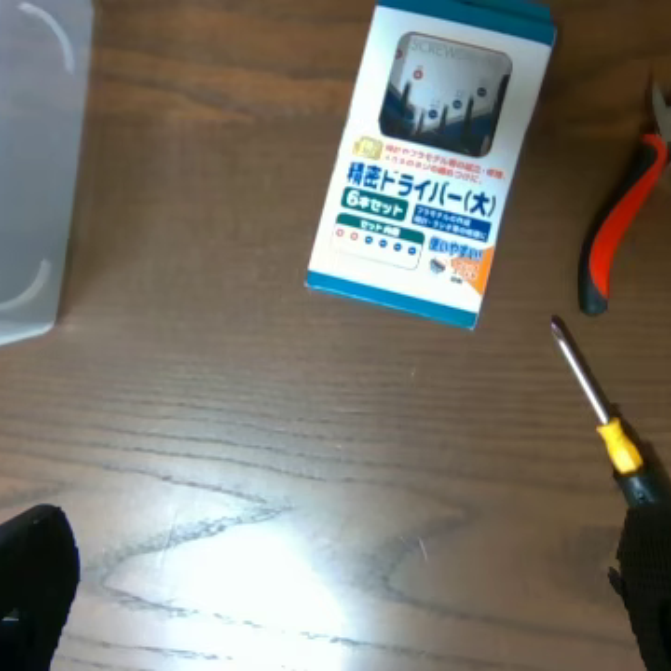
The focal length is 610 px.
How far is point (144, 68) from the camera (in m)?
0.281
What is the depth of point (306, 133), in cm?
27.9
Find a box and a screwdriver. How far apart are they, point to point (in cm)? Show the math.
Box: pixel (455, 62), depth ≈ 25.1 cm
Screwdriver: pixel (645, 485), depth ≈ 26.7 cm
Offset across the image ≈ 20.1 cm
Depth offset = 26.7 − 25.1 = 1.6 cm
Distance = √(offset across the image² + depth offset²) = √(20.1² + 1.6²) = 20.2 cm
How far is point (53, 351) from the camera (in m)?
0.291
